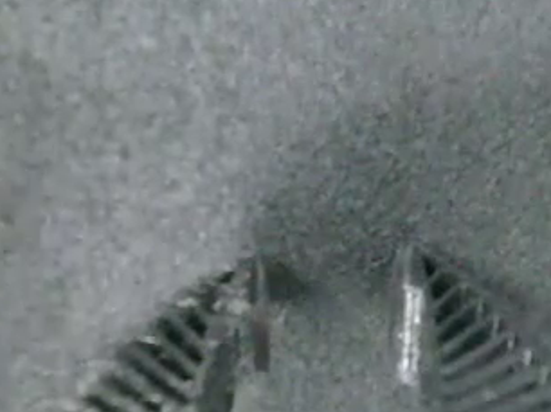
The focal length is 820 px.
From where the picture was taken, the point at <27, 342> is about 13.0 cm away.
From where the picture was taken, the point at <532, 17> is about 10.3 cm away.
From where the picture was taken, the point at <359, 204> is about 11.5 cm away.
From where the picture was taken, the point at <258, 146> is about 11.4 cm away.
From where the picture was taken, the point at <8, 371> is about 13.2 cm away.
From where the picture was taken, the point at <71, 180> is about 11.9 cm away.
